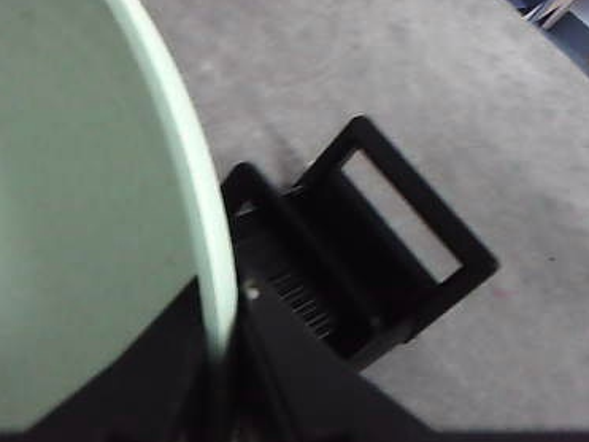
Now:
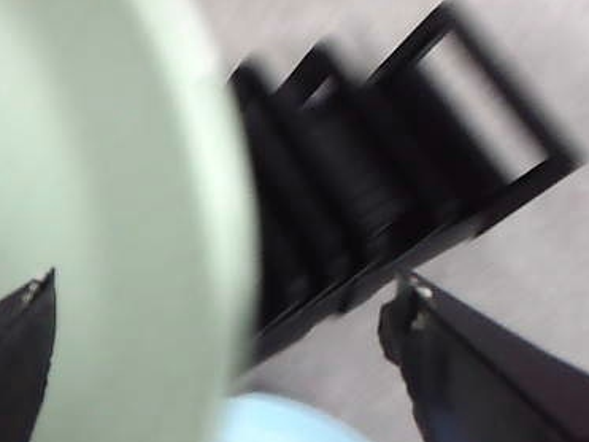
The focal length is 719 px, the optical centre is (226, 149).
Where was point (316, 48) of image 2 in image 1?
[233, 171]
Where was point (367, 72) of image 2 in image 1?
[286, 189]
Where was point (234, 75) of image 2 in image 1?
hidden
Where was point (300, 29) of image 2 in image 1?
[220, 149]
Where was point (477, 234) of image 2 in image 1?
[408, 339]
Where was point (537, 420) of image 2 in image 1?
on the gripper
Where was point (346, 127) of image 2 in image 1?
[268, 248]
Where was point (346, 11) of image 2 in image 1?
[265, 127]
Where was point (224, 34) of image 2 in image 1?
hidden
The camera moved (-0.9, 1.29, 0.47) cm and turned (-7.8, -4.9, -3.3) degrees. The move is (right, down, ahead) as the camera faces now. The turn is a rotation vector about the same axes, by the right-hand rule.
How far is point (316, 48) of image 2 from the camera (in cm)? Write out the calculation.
Same point in image 1: (233, 171)
Lens distortion: small
With the camera's turn undone = (233, 171) rotated by (7.8, 4.9, 3.3) degrees = (296, 75)
Disparity in y = 75 − 48 = 27 px
Pixels from centre = 75 − 149 = -74 px
Depth = (focal length × move down − pixels from centre × move ahead) ÷ disparity = (719 × 1.29 − (-74) × 0.47) ÷ 27 = (927.51 − (-34.78)) ÷ 27 = 962.29 ÷ 27 = 35.6 cm
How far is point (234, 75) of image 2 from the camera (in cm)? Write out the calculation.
Same point in image 1: hidden, so can't triangulate
Depth ≈ 32.8 cm
